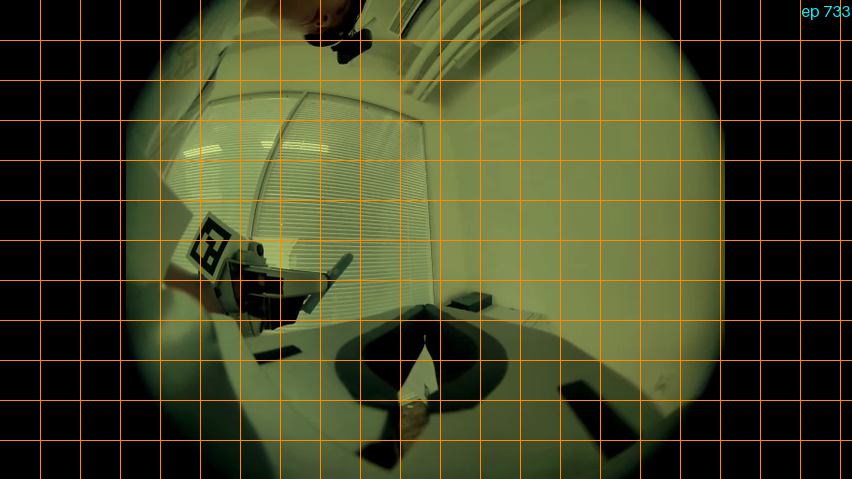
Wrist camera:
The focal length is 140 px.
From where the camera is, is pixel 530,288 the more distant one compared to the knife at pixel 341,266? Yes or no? Yes.
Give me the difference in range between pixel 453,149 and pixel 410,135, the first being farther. Approx. 8.0 in.
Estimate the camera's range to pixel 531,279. Approx. 27.7 in.
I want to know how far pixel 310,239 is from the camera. Approx. 27.6 in.
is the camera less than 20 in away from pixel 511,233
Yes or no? No.
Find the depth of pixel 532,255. Approx. 28.2 in.
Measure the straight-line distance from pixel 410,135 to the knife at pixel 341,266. Approx. 58.2 in.
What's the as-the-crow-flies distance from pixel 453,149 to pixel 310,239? Approx. 62.1 in.
